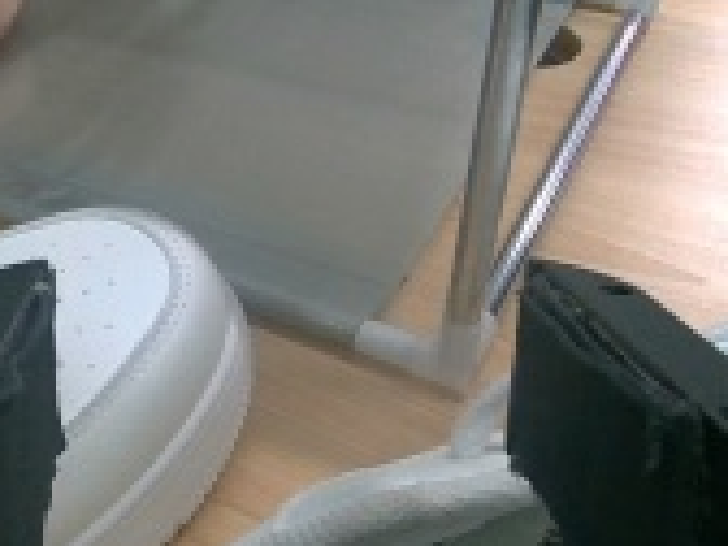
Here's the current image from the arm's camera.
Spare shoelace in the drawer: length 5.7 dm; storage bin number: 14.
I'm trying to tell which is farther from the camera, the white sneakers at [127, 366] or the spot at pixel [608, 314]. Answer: white sneakers at [127, 366]
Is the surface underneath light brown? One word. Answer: Yes
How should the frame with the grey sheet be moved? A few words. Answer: Lift gently by its tubes
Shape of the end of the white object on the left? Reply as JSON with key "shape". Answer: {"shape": "rounded"}
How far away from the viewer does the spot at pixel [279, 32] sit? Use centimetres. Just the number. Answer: 43.6
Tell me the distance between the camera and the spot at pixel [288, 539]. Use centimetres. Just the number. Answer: 12.7
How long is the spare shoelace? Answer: The spare shoelace is 5.7 dm long.
